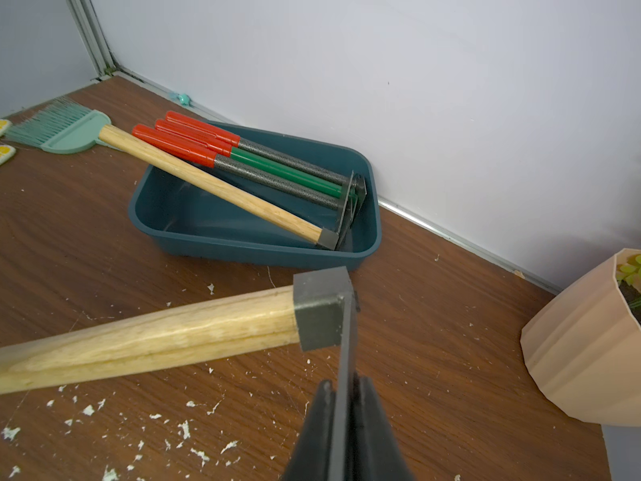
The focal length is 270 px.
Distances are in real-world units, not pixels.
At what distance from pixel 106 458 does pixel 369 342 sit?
317mm

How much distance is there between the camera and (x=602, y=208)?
0.397 m

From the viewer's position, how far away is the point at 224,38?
514 mm

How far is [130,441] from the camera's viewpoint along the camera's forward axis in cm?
29.5

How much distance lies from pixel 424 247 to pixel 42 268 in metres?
0.600

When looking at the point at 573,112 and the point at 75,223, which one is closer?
the point at 573,112

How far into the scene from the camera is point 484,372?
0.387 m

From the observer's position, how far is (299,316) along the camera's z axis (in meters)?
0.121

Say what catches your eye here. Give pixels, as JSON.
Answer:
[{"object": "hoe", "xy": [146, 336]}, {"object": "teal box", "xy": [249, 249]}]

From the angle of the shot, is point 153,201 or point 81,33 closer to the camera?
point 153,201

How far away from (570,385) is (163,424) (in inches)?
19.92

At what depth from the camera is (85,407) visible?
0.308m

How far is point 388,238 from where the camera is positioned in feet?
1.698

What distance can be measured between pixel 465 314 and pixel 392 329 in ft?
0.451

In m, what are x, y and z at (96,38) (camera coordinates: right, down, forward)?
(-0.488, -0.412, 0.622)

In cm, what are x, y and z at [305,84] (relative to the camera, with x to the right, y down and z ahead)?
(-2.6, -26.7, 50.0)

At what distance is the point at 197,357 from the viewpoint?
0.455 ft

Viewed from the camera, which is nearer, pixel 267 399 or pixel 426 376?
pixel 267 399
